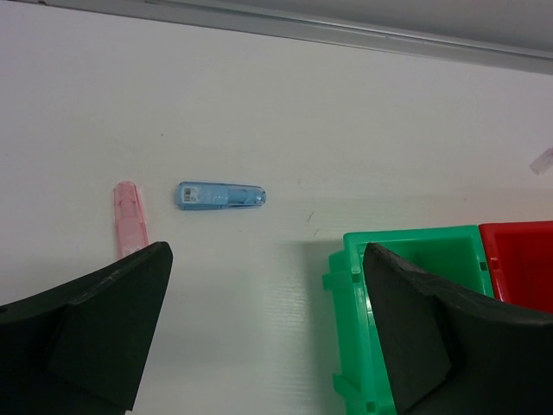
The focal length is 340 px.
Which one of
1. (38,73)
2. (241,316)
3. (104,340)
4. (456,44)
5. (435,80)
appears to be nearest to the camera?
(104,340)

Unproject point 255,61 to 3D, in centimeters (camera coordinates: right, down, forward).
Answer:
(-2.7, -16.9, 38.0)

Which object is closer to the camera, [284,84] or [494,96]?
[284,84]

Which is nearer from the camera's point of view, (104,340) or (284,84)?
(104,340)

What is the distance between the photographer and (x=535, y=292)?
350 mm

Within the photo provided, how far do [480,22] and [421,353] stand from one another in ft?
1.708

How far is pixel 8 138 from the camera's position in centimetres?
31.9

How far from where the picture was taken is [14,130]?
1.055 ft

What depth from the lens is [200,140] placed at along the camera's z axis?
0.346m

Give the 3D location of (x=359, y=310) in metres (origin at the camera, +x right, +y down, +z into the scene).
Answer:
(0.060, 0.073, 0.249)

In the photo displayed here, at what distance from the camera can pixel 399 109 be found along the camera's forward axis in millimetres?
391

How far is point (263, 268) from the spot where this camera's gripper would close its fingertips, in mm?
177

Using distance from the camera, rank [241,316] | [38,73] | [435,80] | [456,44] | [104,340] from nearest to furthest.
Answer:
[104,340] < [241,316] < [38,73] < [435,80] < [456,44]

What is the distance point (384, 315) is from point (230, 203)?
223mm

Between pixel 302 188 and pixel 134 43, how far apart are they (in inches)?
9.52

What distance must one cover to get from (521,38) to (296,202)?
41.9 centimetres

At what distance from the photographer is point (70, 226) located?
306mm

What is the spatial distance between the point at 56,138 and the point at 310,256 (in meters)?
0.273

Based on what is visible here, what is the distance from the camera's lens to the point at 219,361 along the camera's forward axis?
29.5 cm

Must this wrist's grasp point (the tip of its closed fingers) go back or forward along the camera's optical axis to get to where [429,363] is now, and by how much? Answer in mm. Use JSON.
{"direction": "back", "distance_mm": 64}

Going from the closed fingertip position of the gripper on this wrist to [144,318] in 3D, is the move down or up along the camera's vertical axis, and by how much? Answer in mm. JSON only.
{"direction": "down", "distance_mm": 22}

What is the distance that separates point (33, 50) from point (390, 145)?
1.287 ft

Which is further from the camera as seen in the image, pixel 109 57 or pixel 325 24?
pixel 325 24

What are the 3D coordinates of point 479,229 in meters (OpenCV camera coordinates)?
(0.167, 0.015, 0.279)

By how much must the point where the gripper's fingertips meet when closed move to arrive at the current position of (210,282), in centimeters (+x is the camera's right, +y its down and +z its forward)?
(-5.7, 4.8, 16.2)

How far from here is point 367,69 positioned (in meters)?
0.399

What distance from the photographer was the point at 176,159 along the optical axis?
0.337 m
